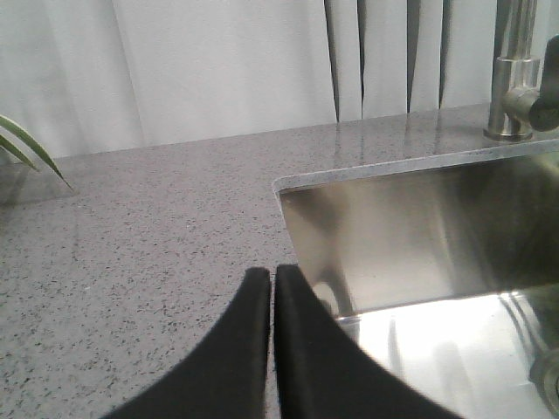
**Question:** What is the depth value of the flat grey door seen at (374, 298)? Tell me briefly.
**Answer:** I can't see the flat grey door here.

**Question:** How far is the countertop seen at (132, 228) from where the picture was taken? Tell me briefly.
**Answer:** From where the picture was taken, the countertop seen at (132, 228) is about 38.8 cm away.

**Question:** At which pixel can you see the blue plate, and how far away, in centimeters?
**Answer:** The camera can't see the blue plate from here.

